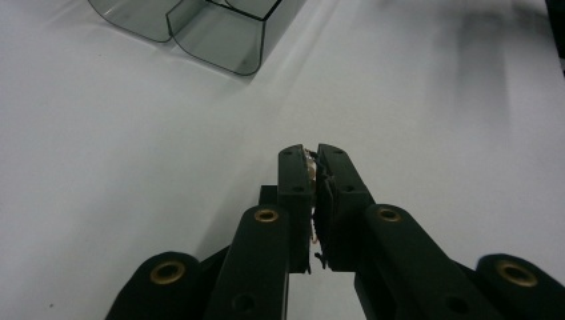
| which farther the spot at pixel (24,154) vs the spot at pixel (400,20) | The spot at pixel (400,20) |
| which farther the spot at pixel (355,236) vs the spot at pixel (248,95) | The spot at pixel (248,95) |
| true distance the spot at pixel (248,95) to the spot at pixel (400,20) | 0.16 m |
